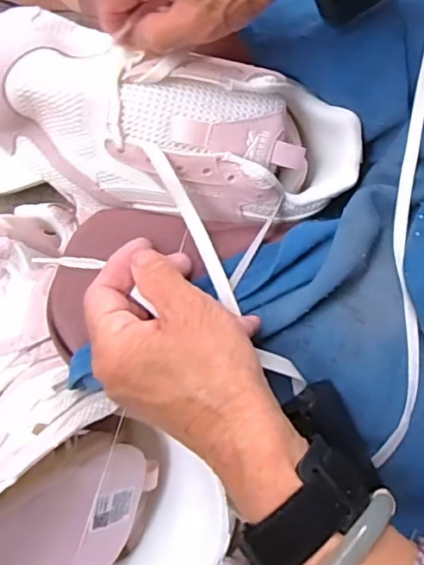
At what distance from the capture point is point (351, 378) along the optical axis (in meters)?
0.327

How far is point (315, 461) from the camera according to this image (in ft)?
0.861

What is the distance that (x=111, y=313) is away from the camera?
11.54 inches

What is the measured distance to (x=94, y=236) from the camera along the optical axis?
1.166 ft

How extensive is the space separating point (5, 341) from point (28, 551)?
0.506 feet

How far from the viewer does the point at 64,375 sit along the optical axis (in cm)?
41.6

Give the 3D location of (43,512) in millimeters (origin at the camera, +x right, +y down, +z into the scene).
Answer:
(-89, 119, 351)

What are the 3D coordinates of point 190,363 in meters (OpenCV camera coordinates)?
(-0.008, 0.033, 0.267)

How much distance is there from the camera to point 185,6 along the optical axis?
269 mm

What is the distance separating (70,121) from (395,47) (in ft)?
0.703

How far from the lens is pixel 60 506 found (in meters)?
0.359

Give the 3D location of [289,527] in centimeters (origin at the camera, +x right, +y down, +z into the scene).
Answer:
(3.5, 9.7, 25.2)

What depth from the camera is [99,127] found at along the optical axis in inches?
12.64

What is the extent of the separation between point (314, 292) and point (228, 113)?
121mm

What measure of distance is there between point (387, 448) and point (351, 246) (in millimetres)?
114

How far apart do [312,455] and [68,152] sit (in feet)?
0.726

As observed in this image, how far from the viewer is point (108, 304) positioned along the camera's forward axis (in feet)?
0.978
